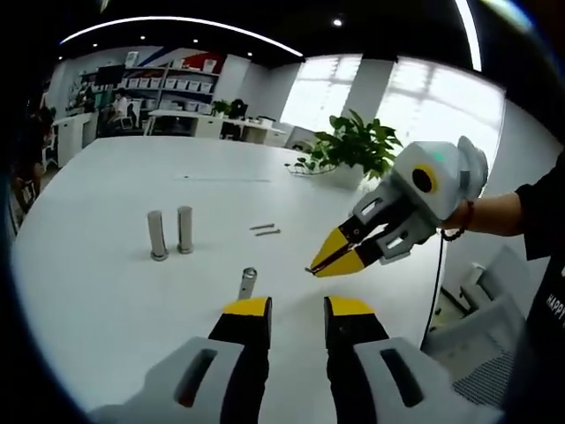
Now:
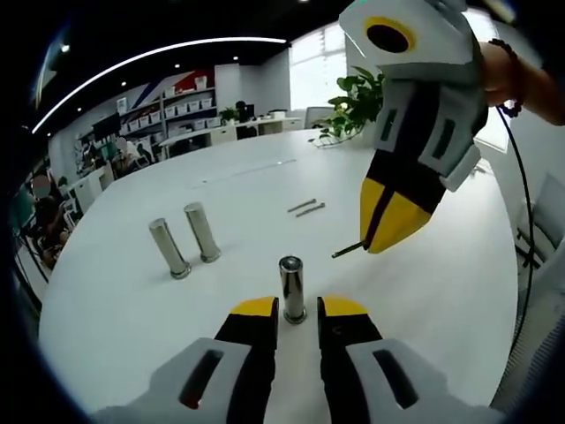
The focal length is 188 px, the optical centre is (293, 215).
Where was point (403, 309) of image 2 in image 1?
[319, 323]
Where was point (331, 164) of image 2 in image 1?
[297, 194]
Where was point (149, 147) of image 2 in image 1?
[138, 111]
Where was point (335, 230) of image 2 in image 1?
[284, 254]
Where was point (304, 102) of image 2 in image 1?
[293, 119]
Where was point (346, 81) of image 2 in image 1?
[338, 121]
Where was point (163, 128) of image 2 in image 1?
[158, 97]
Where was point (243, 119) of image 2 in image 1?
[232, 116]
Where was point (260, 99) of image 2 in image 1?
[256, 101]
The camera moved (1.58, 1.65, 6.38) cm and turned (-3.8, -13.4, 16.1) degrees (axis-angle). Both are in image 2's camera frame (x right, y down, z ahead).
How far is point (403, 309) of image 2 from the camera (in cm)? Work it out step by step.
In image 1: (319, 323)
Lens distortion: too large to triangulate
Depth ≈ 12.6 cm
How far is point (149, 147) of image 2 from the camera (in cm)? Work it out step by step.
In image 1: (138, 111)
Lens distortion: too large to triangulate
Depth ≈ 299.7 cm
